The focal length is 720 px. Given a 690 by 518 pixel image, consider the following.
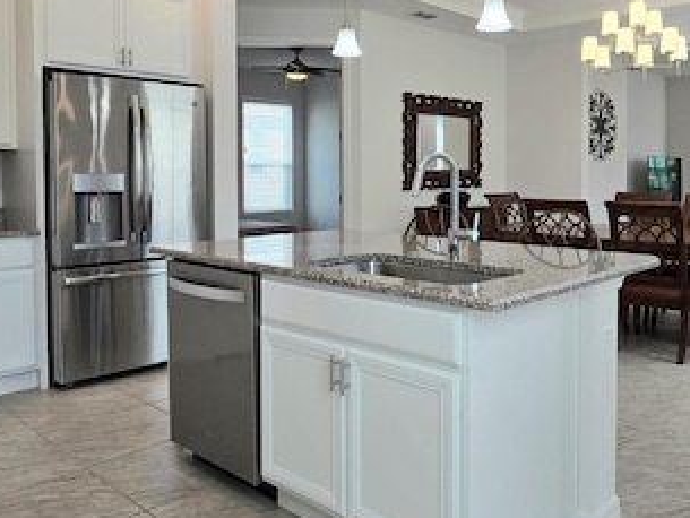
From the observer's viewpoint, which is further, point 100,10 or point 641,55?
point 641,55

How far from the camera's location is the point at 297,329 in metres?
2.30

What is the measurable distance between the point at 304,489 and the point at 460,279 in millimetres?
825

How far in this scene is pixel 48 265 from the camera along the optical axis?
13.2 feet

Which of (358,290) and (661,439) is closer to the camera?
(358,290)

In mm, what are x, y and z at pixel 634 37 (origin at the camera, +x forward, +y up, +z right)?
(4787, 1557, 2034)

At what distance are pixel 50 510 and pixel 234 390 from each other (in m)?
0.72

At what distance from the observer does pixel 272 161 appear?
30.7 ft

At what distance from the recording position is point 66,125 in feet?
12.8

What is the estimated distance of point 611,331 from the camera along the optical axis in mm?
2241

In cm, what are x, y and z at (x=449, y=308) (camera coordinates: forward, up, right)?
(179, -12, 26)

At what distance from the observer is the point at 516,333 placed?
1.91m

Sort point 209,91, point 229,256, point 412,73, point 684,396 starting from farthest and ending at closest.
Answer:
1. point 412,73
2. point 209,91
3. point 684,396
4. point 229,256

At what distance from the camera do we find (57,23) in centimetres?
393

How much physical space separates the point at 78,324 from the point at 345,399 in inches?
93.3

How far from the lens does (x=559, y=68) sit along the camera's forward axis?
23.5 ft

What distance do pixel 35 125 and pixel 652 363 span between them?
3703 mm

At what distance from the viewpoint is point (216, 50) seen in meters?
4.43

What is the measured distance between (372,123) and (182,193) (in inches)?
94.0

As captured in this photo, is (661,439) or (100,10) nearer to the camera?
(661,439)

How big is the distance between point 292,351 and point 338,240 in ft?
2.65

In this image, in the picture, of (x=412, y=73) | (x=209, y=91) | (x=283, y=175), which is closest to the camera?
(x=209, y=91)

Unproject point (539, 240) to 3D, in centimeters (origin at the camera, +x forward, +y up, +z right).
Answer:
(430, 12, 120)
